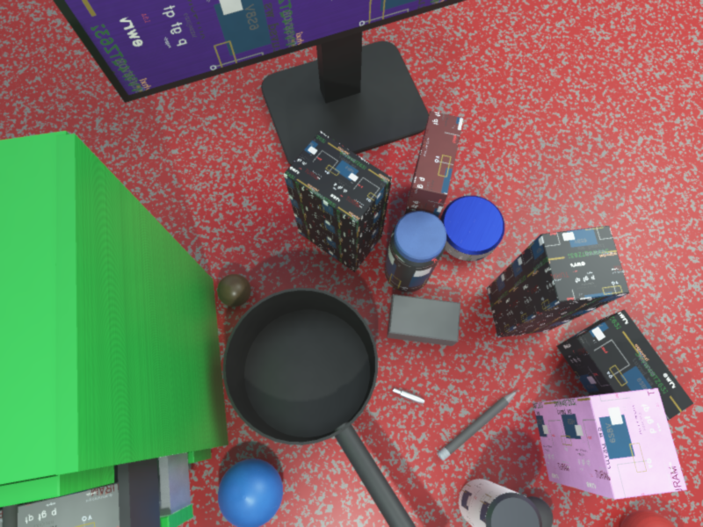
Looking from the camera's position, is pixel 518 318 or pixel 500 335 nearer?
pixel 518 318

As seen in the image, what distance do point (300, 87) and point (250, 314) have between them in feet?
1.221

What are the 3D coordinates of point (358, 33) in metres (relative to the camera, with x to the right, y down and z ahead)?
(0.008, -0.290, 0.644)

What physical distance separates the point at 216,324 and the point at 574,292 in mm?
429

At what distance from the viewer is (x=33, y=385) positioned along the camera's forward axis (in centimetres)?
29.2

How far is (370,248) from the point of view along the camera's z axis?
67.9 cm

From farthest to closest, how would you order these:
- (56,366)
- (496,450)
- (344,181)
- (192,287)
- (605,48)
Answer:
(605,48) → (496,450) → (192,287) → (344,181) → (56,366)

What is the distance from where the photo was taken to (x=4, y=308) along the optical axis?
0.306 metres

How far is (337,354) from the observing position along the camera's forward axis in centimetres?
65.2

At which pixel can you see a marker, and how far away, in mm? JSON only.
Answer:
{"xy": [475, 426], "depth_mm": 619}

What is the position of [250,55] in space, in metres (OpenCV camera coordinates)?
(-0.118, -0.244, 0.599)

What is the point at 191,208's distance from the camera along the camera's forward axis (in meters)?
0.716

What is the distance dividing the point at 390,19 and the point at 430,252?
0.986 ft

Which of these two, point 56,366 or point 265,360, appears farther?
point 265,360

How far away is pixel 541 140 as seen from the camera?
75.0 centimetres

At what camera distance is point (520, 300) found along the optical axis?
1.847ft

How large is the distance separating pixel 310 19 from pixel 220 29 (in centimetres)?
10.3

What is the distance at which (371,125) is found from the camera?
745 mm
